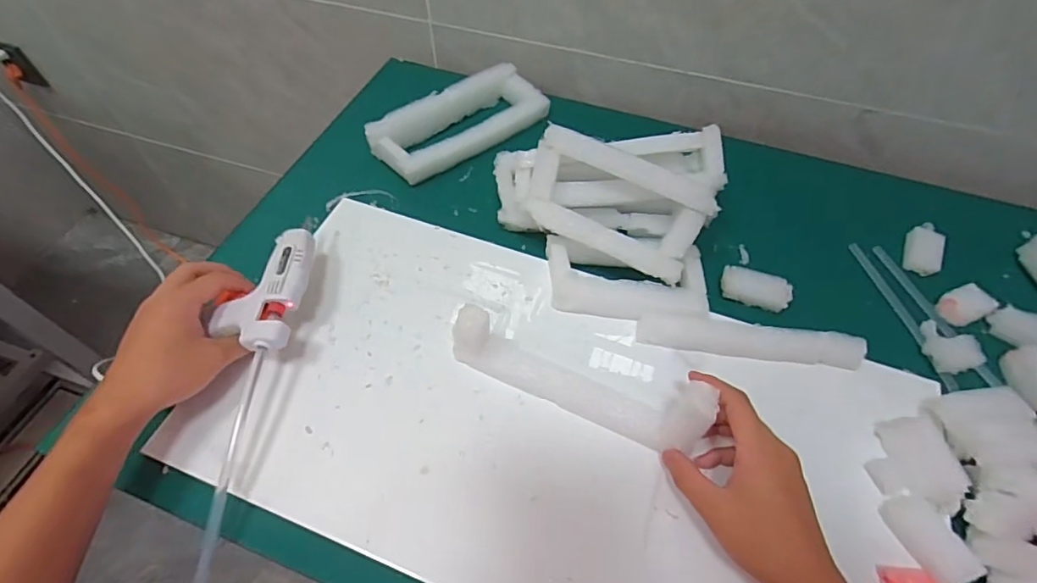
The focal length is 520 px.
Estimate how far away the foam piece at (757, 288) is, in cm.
50.1
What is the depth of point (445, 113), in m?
0.61
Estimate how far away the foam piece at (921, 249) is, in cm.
53.4
